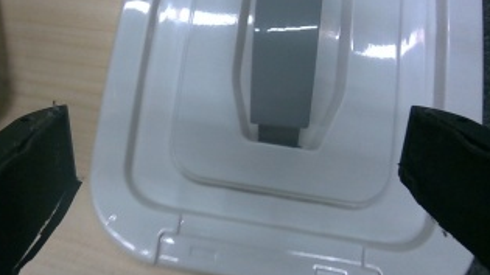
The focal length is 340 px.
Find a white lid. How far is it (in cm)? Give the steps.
Position in the image: (375, 163)
Edge pixels: (105, 93), (481, 93)
Size in pixels = 481 - 105 = 376 px
Actual size: about 17.1 cm
Depth = focal length * actual size / size in pixels = 340 * 17.1 / 376 = 15.5 cm
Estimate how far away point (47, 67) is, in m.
0.18
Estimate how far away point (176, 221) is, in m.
0.15
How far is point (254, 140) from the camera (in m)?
0.15
